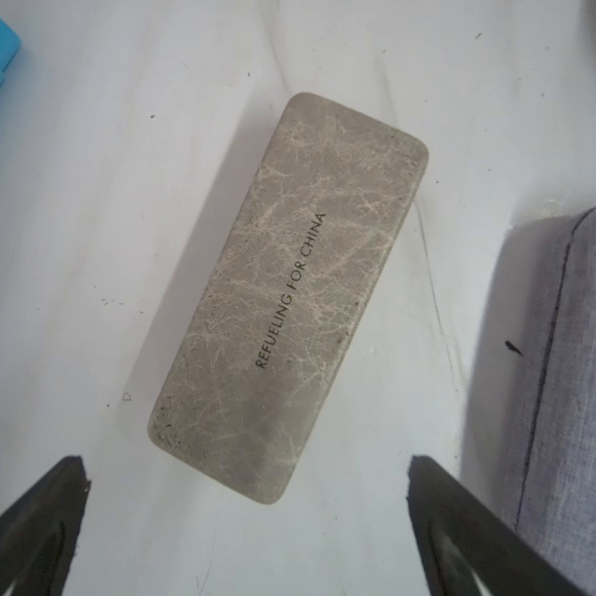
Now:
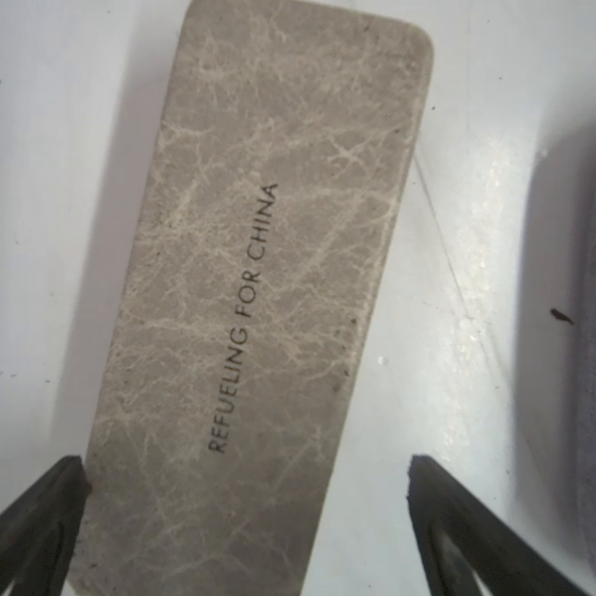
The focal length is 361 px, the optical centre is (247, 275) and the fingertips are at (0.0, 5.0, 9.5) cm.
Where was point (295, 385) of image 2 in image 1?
[315, 335]
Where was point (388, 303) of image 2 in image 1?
[385, 310]
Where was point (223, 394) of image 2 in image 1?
[270, 332]
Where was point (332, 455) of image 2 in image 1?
[330, 382]
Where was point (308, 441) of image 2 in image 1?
[317, 370]
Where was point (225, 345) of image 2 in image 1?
[277, 303]
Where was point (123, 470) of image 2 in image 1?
[199, 368]
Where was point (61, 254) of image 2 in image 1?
[172, 229]
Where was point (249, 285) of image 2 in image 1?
[298, 270]
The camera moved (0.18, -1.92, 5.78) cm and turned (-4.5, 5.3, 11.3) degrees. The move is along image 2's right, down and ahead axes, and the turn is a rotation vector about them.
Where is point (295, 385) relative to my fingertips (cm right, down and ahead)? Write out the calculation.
In image 1: (315, 335)
Lens distortion: small
Corrected for the turn = (315, 335) rotated by (4.5, -5.3, -11.3) degrees = (288, 295)
Parallax in y = 295 − 385 = -90 px
Pixels from centre = 295 − 275 = 20 px
Depth = (focal length × move down − pixels from centre × move ahead) ÷ parallax = (361 × (-1.92) − 20 × 5.78) ÷ (-90) = (-693.12 − 115.6) ÷ (-90) = -808.72 ÷ (-90) = 9.0 cm
Right of the camera = (x − centre x) × depth ÷ focal length = (295 − 247) × 9.0 ÷ 361 = 1.2 cm
Down from the camera = (y − centre y) × depth ÷ focal length = (385 − 275) × 9.0 ÷ 361 = 2.7 cm
Offset = (right, down, depth) − fingertips = (1.2, 2.7, 9.0) − (0.0, 5.0, 9.5) = (1.2, -2.3, -0.5) cm
Would the fingertips close on that exact spot? no
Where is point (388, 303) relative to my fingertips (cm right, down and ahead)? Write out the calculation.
In image 1: (385, 310)
Lens distortion: small
Corrected for the turn = (385, 310) rotated by (4.5, -5.3, -11.3) degrees = (349, 258)
Parallax in y = 258 − 303 = -45 px
Pixels from centre = 258 − 275 = -17 px
Depth = (focal length × move down − pixels from centre × move ahead) ÷ parallax = (361 × (-1.92) − (-17) × 5.78) ÷ (-45) = (-693.12 − (-98.26)) ÷ (-45) = -594.86 ÷ (-45) = 13.2 cm
Right of the camera = (x − centre x) × depth ÷ focal length = (388 − 247) × 13.2 ÷ 361 = 5.2 cm
Down from the camera = (y − centre y) × depth ÷ focal length = (303 − 275) × 13.2 ÷ 361 = 1.0 cm
Offset = (right, down, depth) − fingertips = (5.2, 1.0, 13.2) − (0.0, 5.0, 9.5) = (5.2, -4.0, 3.7) cm
Would the fingertips close on that exact spot? no
